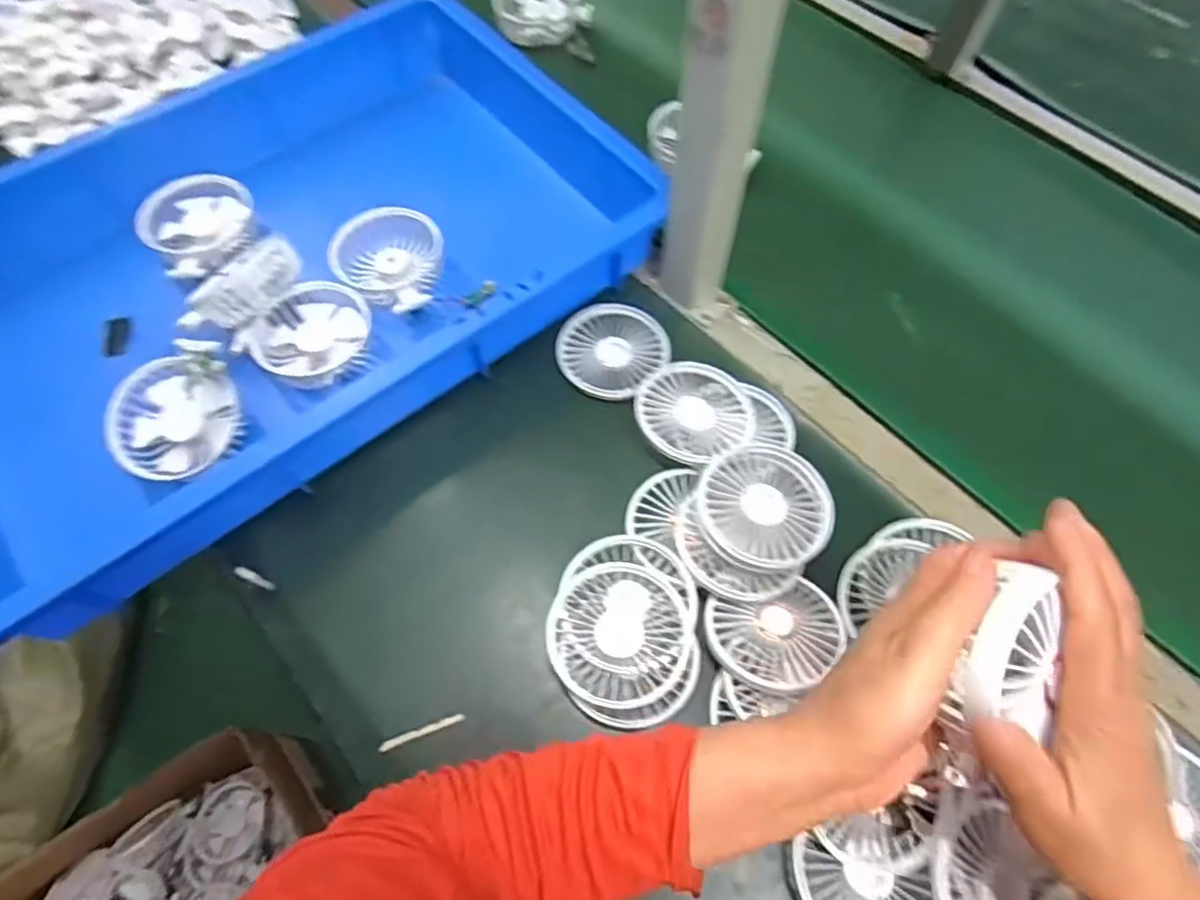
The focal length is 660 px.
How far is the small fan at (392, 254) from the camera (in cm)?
55.8
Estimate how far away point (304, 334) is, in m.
0.51
